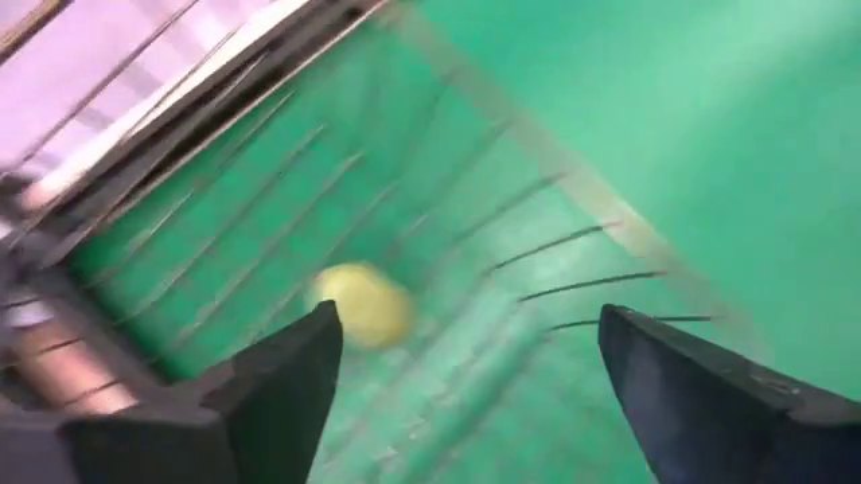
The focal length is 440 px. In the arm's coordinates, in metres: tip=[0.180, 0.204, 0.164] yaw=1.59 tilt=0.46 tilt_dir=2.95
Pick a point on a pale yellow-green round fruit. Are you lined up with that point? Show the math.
Pale yellow-green round fruit: pixel (371, 301)
Where the gripper would land: (424, 301)
Gap right in the image: about -0.032 m
Gap up in the image: about 0.002 m
Image right, in the arm's axes = (cos(yaw), sin(yaw)) = (cos(1.59), sin(1.59)) = (-0.019, 1.000)
Image up, in the arm's axes = (-sin(yaw), cos(yaw)) = (-1.000, -0.019)
Move = gap right * image right + gap up * image up = -0.032 * (-0.019, 1.000) + 0.002 * (-1.000, -0.019) = (-0.001, -0.032) m
Goal = tip + move = (0.180, 0.204) + (-0.001, -0.032) = (0.179, 0.172) m
Length of the move = sqrt((-0.001)^2 + (-0.032)^2) = 0.032 m
Lined up (within 0.02 m)? 0.032 >= 0.02, so no
